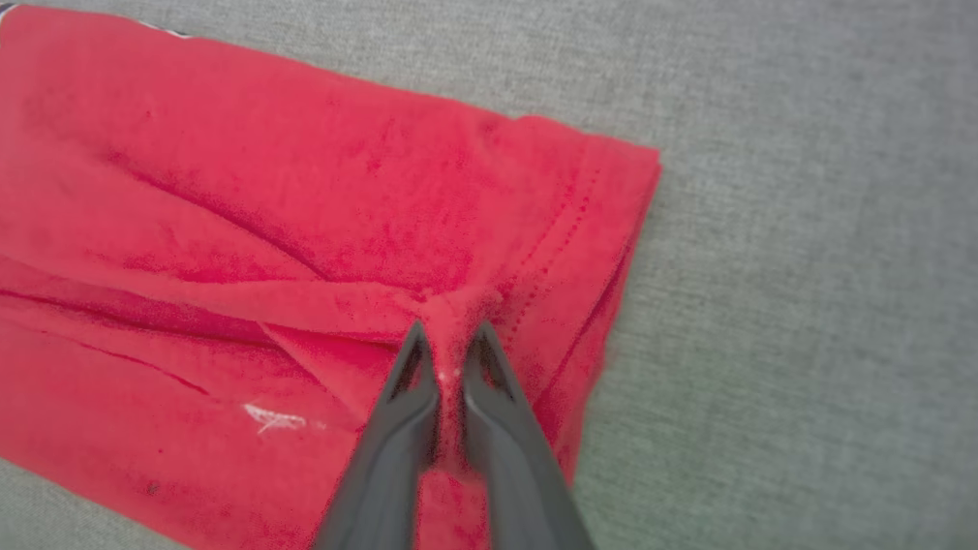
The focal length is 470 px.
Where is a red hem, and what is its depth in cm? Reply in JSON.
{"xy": [588, 198], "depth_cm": 11.3}
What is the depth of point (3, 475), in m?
0.17
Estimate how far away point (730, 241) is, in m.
0.12
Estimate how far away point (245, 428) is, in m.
0.14
